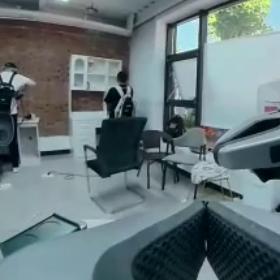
### Estimate the distance between the camera and the box at pixel column 42, row 232. (Unit: m) Digits only.
0.90

### Estimate the distance between the camera and the spot at pixel column 77, row 109. (Unit: m) Digits only.
4.99

### Estimate the distance between the camera and the spot at pixel column 241, row 35. (Unit: m) Digits only.
2.56

### Estimate the distance between the camera and the spot at pixel column 91, row 175. (Unit: m) Digits only.
3.82

### Estimate the distance between the camera and the spot at pixel column 50, row 22. (Unit: m) Digits only.
4.12

### Estimate the distance between the camera and the spot at pixel column 268, row 125. (Unit: m) Digits only.
0.22

### What is the depth value of the spot at pixel column 171, row 48 (m)? Digits only.
4.22

